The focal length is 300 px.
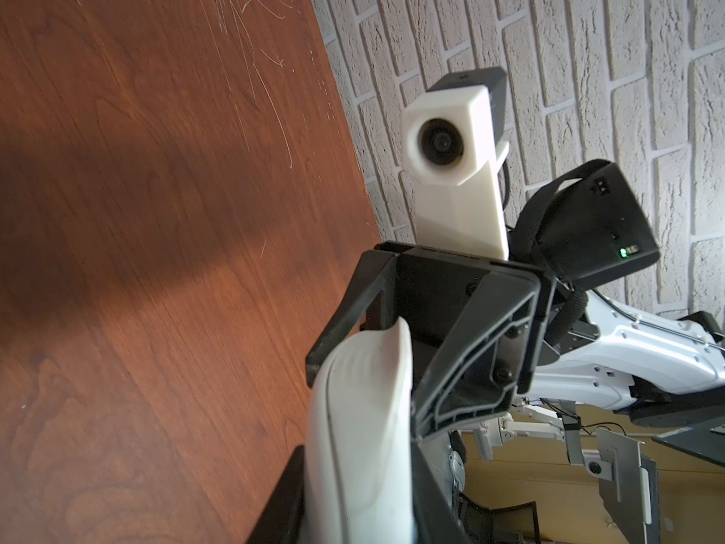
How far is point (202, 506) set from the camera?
21.2cm

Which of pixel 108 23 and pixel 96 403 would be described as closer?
pixel 96 403

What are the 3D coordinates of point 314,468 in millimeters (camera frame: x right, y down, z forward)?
(-11, 41, 68)

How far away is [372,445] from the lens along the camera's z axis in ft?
0.22

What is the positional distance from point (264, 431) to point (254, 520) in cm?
6.2

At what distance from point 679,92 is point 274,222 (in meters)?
0.61

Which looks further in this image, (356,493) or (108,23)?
(108,23)

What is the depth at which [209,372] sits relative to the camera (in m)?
0.24

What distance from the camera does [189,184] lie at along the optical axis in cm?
25.1

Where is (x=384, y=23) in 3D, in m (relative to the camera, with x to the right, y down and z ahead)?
(0.038, -0.420, 0.562)

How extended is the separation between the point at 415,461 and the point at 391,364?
25 millimetres

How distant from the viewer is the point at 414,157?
14.9cm

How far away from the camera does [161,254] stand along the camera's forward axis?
22.0 cm

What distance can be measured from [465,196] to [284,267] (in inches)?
9.21

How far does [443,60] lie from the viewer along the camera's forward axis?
1.812 ft

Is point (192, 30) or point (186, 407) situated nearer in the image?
point (186, 407)

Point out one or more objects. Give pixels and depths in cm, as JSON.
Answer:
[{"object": "mouse", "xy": [361, 423], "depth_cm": 7.4}]

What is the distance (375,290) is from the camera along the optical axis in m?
0.15
